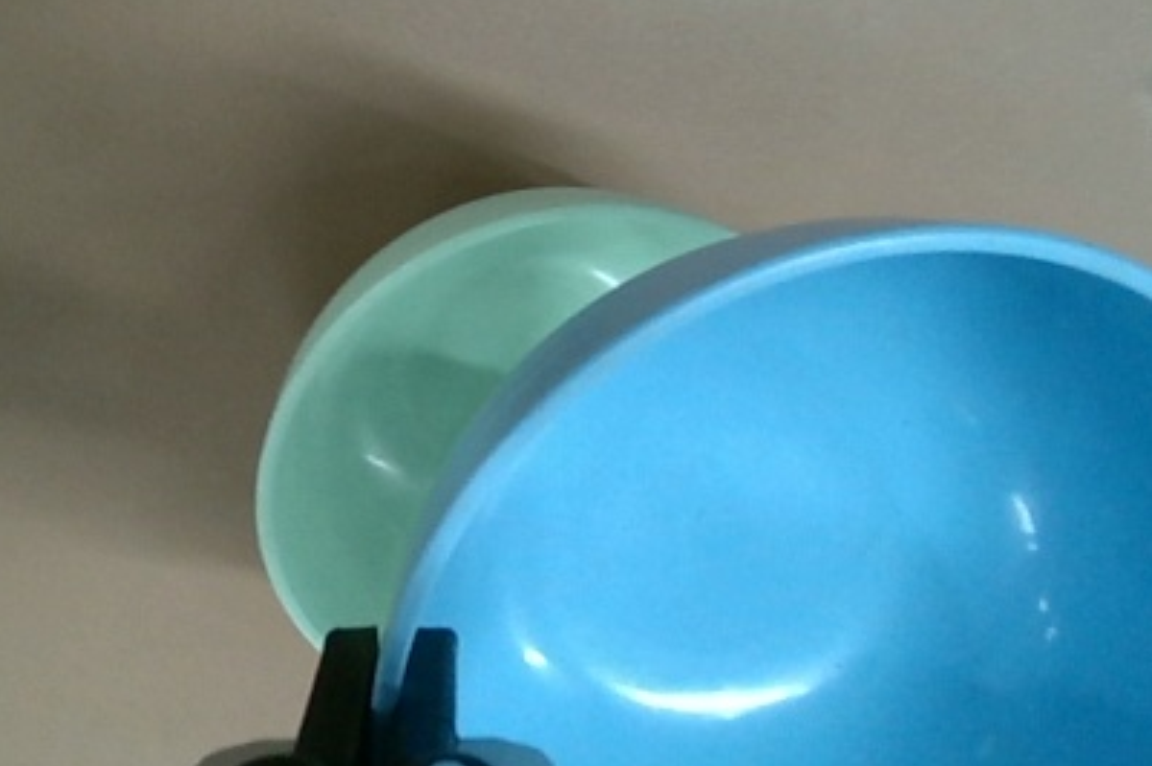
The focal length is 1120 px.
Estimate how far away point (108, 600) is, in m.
0.30
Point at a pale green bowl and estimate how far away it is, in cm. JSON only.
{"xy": [424, 404], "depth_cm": 26.6}
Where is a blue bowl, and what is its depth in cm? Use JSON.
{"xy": [885, 548], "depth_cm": 19.0}
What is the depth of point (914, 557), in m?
0.19
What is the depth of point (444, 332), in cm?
26.0
